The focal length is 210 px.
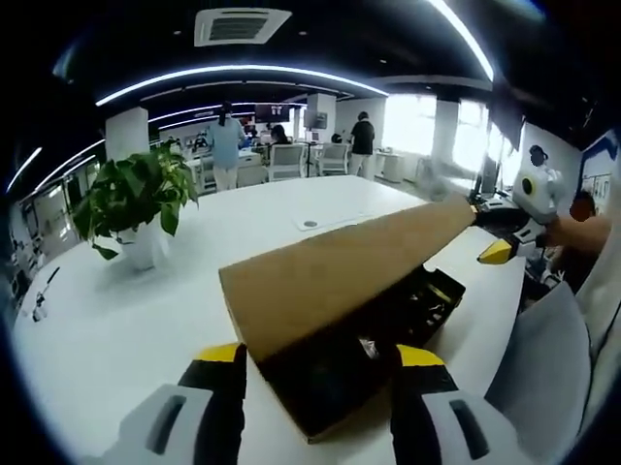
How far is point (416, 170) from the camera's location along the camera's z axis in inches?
164.49

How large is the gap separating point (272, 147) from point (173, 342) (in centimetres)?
248.0

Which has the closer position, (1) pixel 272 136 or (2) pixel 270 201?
(2) pixel 270 201

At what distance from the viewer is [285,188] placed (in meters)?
0.969

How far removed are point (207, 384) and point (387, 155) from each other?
489.5cm

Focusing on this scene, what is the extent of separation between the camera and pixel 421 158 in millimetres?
3980

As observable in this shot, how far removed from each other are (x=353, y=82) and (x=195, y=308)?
17.188 feet

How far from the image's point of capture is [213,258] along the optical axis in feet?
1.483

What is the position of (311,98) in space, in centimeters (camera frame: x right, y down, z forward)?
(-23.7, -455.0, 476.7)

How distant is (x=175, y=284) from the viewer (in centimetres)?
36.2

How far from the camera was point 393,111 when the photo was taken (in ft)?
13.457

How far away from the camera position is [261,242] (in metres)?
0.518

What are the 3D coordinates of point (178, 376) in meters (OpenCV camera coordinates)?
(-0.204, 0.178, 0.200)

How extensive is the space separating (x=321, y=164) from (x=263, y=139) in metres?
1.033

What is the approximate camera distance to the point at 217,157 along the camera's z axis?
219.9cm

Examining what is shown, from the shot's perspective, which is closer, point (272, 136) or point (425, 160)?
point (272, 136)

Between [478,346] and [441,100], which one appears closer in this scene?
[478,346]

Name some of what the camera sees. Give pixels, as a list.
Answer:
- white table (116, 320)
- potted green plant (136, 195)
- grey mesh chair (543, 358)
